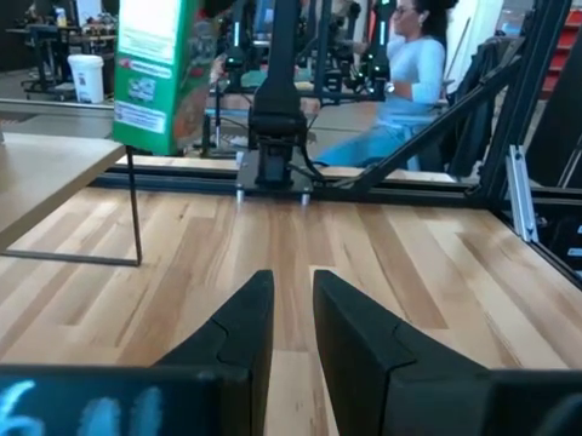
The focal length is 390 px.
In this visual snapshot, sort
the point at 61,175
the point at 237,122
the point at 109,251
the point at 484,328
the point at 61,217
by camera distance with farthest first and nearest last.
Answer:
1. the point at 237,122
2. the point at 61,217
3. the point at 109,251
4. the point at 484,328
5. the point at 61,175

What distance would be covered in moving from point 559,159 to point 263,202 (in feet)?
10.355

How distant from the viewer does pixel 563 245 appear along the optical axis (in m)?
0.704

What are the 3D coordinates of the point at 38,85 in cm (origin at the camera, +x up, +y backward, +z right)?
(148.0, -415.6, -281.5)

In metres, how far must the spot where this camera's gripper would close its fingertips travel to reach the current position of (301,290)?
0.330

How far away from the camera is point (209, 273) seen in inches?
17.65

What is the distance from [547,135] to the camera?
3067mm

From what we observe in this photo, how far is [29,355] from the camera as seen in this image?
1.029 feet

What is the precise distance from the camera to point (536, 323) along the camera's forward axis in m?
0.417

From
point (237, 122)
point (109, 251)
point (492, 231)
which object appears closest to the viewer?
point (109, 251)

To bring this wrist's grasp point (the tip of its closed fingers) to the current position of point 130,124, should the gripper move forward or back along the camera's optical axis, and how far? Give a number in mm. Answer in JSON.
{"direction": "forward", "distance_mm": 150}

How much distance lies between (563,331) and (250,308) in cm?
44.6

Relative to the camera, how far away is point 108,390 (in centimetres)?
3.3

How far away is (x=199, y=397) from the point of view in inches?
1.35

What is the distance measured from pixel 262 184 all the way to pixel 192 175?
141 millimetres

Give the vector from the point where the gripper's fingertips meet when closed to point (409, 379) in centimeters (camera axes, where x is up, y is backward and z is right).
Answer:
(-0.2, 5.4, 1.5)

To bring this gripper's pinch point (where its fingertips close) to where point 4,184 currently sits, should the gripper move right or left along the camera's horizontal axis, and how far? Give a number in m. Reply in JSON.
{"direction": "left", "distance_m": 0.210}

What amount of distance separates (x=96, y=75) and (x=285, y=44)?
4.528 meters

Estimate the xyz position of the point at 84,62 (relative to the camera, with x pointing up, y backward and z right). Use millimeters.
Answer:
(1734, -4197, -2300)

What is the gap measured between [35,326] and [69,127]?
368.4cm

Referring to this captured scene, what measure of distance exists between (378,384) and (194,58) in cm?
24.5

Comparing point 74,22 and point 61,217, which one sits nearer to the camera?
point 61,217

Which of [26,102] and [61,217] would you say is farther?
[26,102]

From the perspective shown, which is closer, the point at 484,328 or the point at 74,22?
the point at 484,328

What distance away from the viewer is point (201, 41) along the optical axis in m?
0.258

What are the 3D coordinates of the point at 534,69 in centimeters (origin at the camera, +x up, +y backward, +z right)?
(21.1, -58.3, 34.4)

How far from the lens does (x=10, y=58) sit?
4.004 metres
